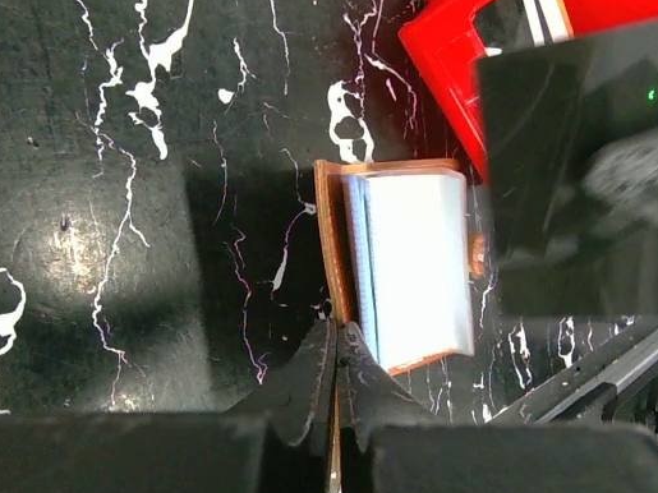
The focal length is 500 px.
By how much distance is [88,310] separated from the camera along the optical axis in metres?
0.165

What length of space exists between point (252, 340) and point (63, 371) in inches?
2.72

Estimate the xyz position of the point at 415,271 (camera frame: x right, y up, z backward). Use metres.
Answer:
(0.028, -0.008, -0.162)

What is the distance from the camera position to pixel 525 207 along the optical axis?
0.144m

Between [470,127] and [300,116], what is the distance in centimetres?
8.2

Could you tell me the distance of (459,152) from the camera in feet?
0.924

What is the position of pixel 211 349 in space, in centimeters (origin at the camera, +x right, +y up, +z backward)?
(-4.5, -4.0, -19.2)

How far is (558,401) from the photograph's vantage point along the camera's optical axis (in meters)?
0.358

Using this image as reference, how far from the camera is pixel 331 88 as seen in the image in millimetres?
226

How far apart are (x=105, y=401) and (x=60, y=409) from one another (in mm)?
14

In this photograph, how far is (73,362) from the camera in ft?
0.533

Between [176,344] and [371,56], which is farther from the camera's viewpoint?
[371,56]

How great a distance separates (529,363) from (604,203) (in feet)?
0.738

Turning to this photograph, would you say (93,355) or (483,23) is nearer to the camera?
(93,355)

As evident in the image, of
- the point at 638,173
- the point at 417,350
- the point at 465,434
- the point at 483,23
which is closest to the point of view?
the point at 465,434

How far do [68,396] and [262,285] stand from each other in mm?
80

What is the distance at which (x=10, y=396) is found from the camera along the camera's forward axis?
0.152m

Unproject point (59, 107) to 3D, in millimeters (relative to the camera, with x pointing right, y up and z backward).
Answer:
(-85, 44, -160)

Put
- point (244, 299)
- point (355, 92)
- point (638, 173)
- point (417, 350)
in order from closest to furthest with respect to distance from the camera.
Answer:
point (638, 173)
point (417, 350)
point (244, 299)
point (355, 92)

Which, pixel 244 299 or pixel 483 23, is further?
pixel 483 23

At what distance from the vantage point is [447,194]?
0.169 m

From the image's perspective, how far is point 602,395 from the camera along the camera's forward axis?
0.398 metres

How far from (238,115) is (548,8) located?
0.221m
